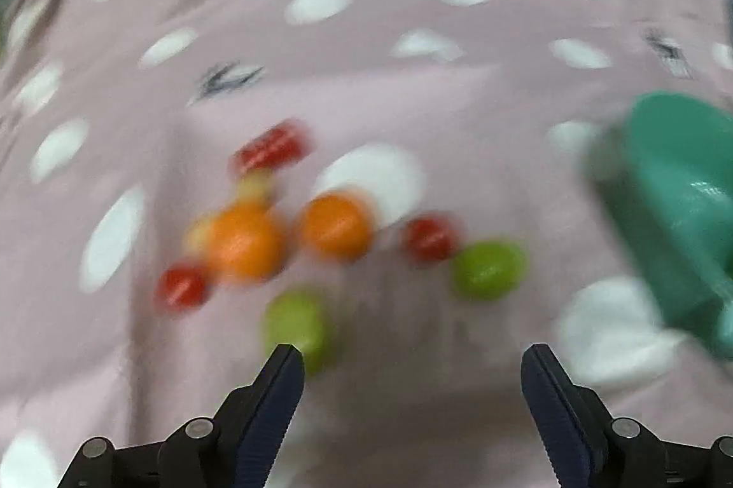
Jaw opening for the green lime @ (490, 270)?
39 millimetres

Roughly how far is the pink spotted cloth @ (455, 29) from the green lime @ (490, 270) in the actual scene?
325 millimetres

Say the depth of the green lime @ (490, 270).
197 millimetres

